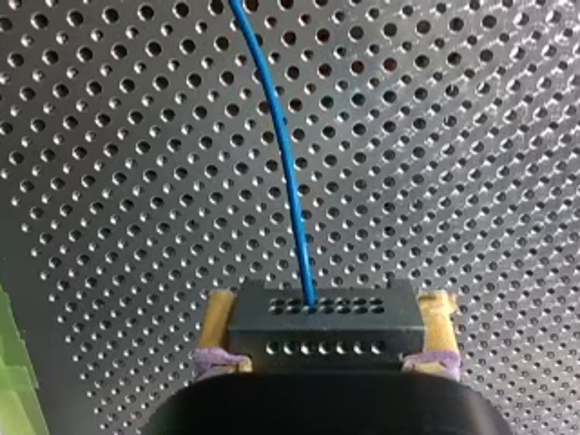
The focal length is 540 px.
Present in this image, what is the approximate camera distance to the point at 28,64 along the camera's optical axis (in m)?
0.334

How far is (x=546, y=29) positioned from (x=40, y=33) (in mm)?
301

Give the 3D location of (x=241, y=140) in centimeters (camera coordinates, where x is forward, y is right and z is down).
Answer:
(36.6, -3.2, -5.1)

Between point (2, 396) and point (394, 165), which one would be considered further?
point (2, 396)

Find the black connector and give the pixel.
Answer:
(325, 309)

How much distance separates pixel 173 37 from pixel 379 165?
154mm

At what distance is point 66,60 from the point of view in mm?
335

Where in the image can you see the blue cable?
[285, 154]

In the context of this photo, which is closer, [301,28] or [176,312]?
[301,28]

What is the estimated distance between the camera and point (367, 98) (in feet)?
1.156

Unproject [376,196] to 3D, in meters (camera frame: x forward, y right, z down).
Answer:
(0.388, 0.062, -0.015)

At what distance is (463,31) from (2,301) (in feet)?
1.218

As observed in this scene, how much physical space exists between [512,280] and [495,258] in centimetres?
2.8

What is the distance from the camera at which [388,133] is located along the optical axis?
14.29 inches

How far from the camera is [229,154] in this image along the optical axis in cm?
36.7

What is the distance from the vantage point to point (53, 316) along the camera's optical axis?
42.2 centimetres

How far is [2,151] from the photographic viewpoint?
359 mm

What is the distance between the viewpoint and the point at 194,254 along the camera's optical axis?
40.0cm
